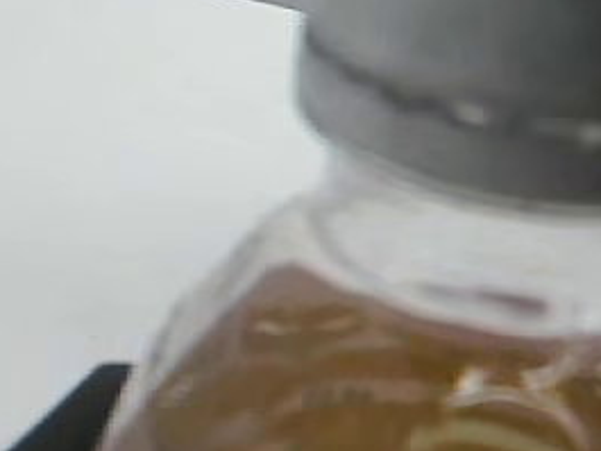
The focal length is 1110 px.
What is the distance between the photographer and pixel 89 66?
51.7 centimetres

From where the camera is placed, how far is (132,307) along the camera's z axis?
0.353m

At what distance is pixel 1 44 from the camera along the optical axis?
0.532 m

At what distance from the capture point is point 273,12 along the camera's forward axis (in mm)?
607

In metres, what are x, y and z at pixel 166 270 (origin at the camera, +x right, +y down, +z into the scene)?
(-0.043, 0.014, 0.373)

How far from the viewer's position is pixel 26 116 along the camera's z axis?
1.527 feet

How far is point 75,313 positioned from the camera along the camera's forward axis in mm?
348

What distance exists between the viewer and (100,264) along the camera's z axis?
0.373 metres

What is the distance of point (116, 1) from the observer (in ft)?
1.972

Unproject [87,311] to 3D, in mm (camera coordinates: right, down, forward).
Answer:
(-64, 25, 350)

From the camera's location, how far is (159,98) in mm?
494

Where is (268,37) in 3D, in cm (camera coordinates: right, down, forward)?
(-1.7, -9.7, 57.6)
